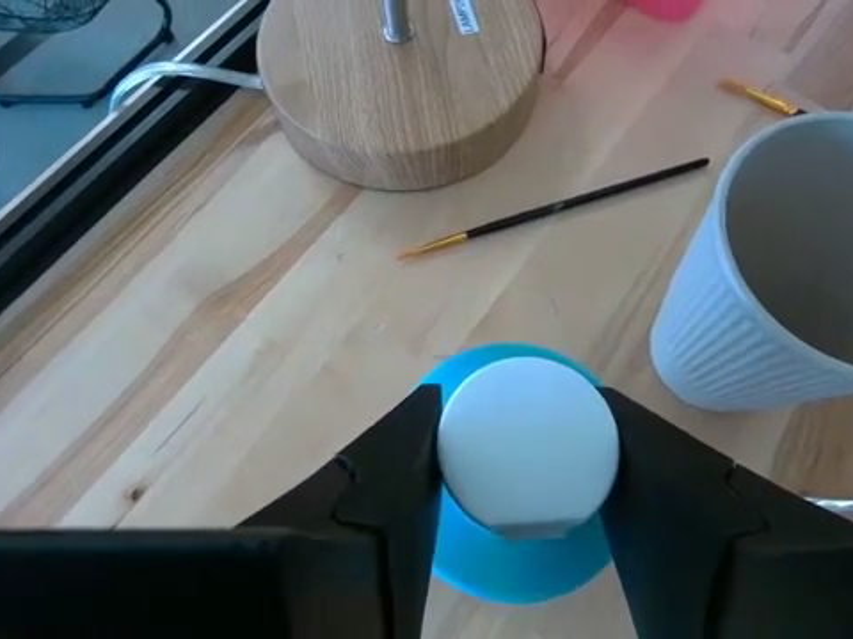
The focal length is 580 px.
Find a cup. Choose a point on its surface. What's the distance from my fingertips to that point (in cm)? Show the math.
Where the fingertips would meet: at (518, 425), depth: about 11.0 cm
Cup: at (845, 267), depth: about 20.7 cm
Ahead = object depth - fingertip depth = 20.7 - 11.0 = 9.7 cm
Right of the fingertips: about 12.8 cm
Down from the fingertips: about -4.0 cm
Distance = sqrt(ahead^2 + right^2 + down^2) = sqrt(9.7^2 + 12.8^2 + (-4.0)^2) = 16.6 cm
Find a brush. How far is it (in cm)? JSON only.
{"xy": [560, 206], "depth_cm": 28.2}
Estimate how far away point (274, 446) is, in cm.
24.6
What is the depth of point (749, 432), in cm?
24.5
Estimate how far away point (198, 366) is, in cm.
25.8
